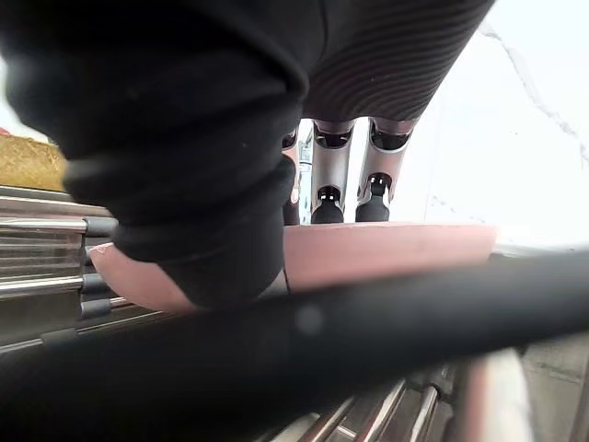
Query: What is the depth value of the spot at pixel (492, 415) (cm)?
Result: About 9.8 cm
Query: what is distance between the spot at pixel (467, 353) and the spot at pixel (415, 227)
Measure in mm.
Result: About 51 mm
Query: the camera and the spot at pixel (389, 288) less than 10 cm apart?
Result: Yes
